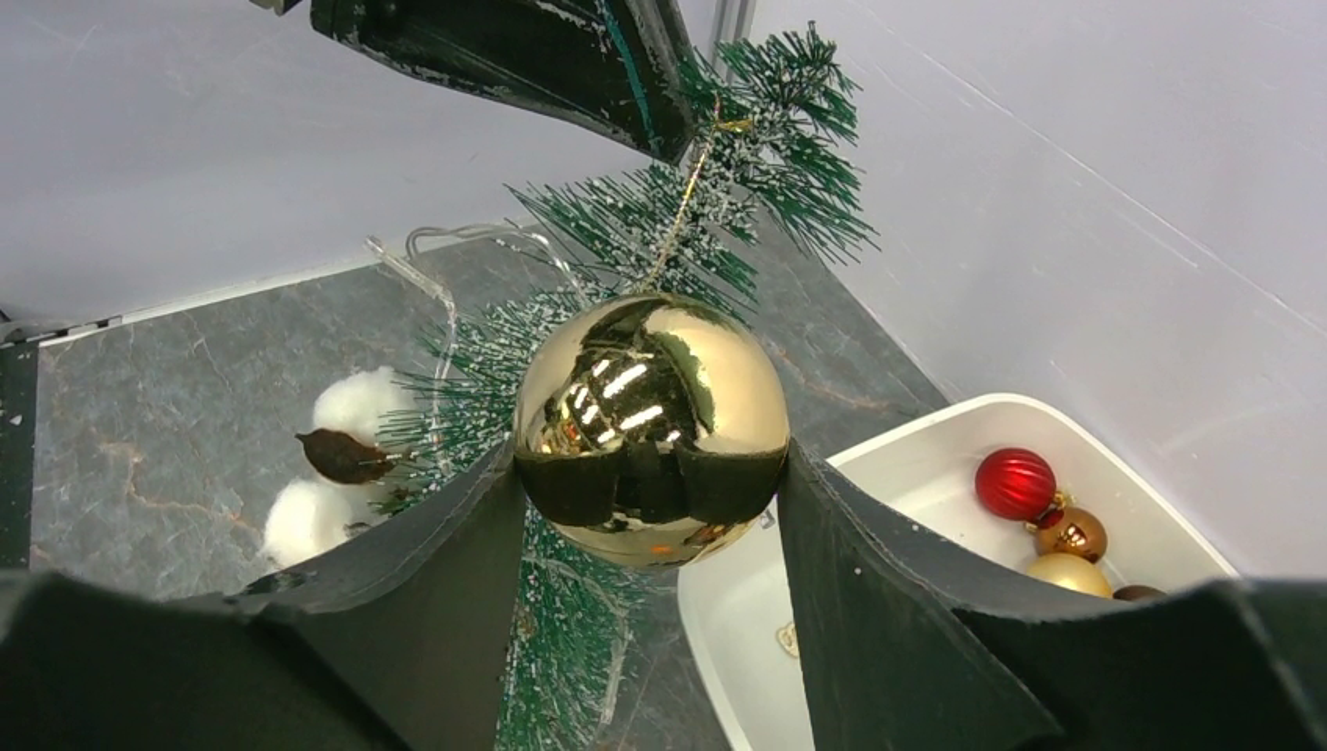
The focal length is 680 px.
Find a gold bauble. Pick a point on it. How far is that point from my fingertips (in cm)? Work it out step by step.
Where the fingertips would meet: pixel (655, 456), depth ≈ 14.9 cm
Gold bauble: pixel (651, 407), depth ≈ 12.4 cm
Ahead = object depth − fingertip depth = 12.4 − 14.9 = -2.5 cm
Right of the fingertips ≈ 0.0 cm
Down from the fingertips ≈ -1.2 cm
Total distance = √(ahead² + right² + down²) = √((-2.5)² + 0.0² + (-1.2)²) = 2.8 cm
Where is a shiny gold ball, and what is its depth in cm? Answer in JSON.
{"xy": [1071, 531], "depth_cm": 50.2}
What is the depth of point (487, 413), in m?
0.199
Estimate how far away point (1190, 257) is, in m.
0.420
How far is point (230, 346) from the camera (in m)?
0.575
